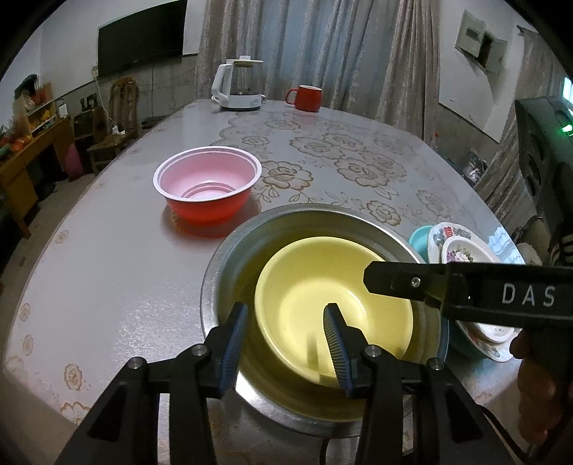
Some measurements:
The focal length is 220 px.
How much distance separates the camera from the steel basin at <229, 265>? Roughly 14.0cm.
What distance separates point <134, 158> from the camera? Roughly 32.0cm.
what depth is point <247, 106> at Roughly 54.0cm.
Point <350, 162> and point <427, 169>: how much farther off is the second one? Roughly 9.6cm.
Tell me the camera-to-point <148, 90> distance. Roughly 134.5cm.
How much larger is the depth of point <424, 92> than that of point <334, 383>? Roughly 107.0cm.
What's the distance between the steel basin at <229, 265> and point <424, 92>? Roughly 203.5cm.
